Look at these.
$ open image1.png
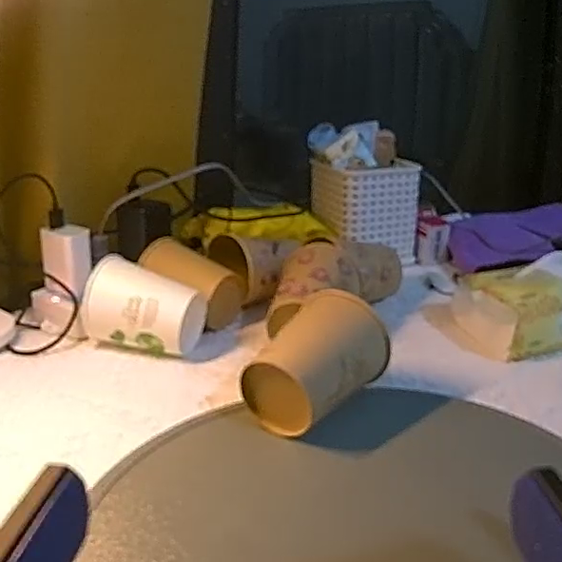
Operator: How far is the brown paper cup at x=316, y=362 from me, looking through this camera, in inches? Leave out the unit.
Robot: 13.2
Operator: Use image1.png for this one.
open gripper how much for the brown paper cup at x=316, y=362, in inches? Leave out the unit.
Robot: 2.2
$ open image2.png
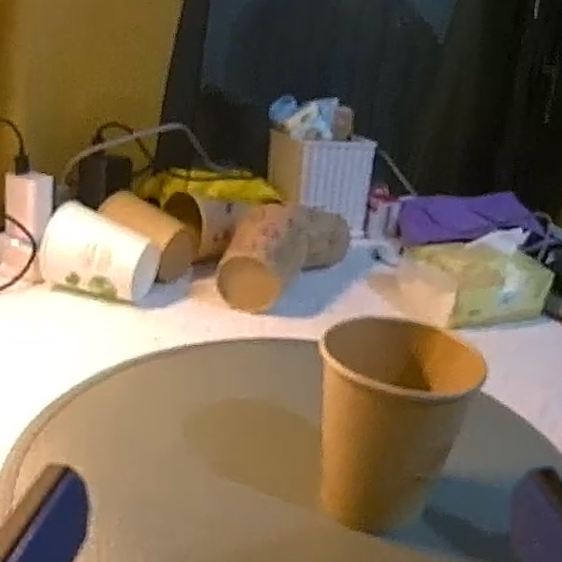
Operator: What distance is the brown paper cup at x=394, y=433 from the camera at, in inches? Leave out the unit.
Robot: 8.8
